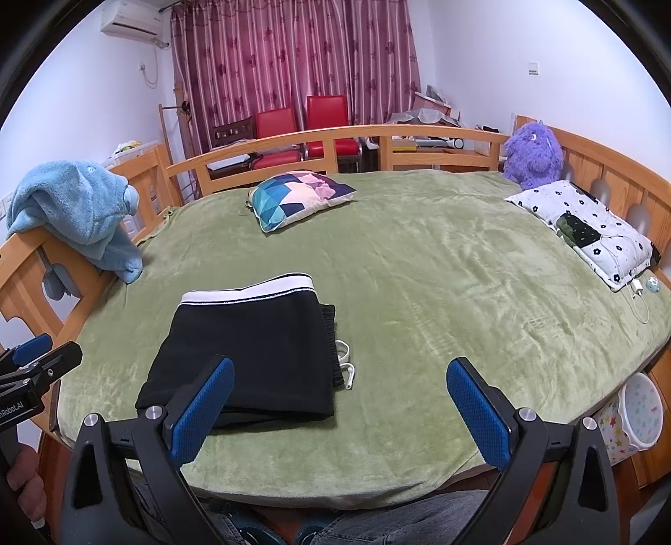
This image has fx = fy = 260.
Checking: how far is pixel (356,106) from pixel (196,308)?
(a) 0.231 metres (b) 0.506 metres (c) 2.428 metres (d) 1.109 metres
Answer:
(c) 2.428 metres
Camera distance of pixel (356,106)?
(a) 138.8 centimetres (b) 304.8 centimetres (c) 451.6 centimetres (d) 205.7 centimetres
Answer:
(d) 205.7 centimetres
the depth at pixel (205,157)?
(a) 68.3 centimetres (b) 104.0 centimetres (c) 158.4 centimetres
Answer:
(b) 104.0 centimetres
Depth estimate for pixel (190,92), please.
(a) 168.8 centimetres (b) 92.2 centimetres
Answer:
(a) 168.8 centimetres
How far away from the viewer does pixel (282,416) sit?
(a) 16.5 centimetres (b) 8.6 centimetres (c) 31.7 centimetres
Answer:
(c) 31.7 centimetres
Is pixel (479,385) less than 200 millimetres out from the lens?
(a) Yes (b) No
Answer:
(a) Yes
